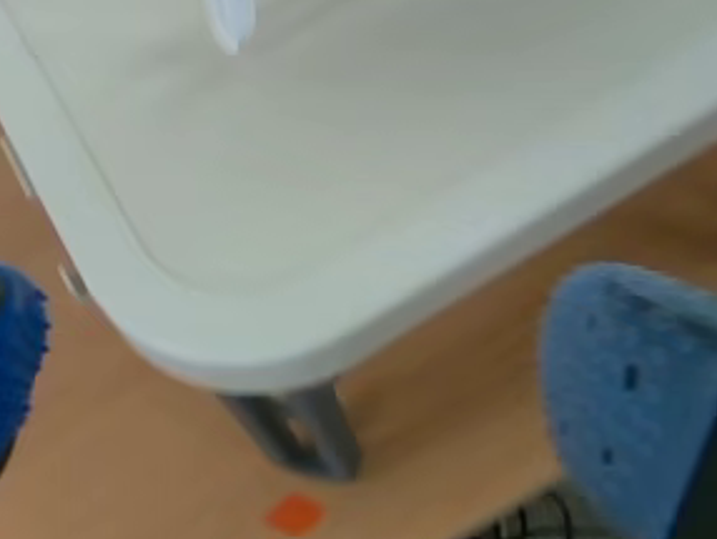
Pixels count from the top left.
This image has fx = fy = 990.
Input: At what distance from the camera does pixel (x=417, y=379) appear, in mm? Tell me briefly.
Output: About 507 millimeters.
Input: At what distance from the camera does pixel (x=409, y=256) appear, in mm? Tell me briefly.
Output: About 291 millimeters.
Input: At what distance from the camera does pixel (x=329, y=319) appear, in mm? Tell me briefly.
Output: About 289 millimeters.
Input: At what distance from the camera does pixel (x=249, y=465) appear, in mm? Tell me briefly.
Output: About 501 millimeters.
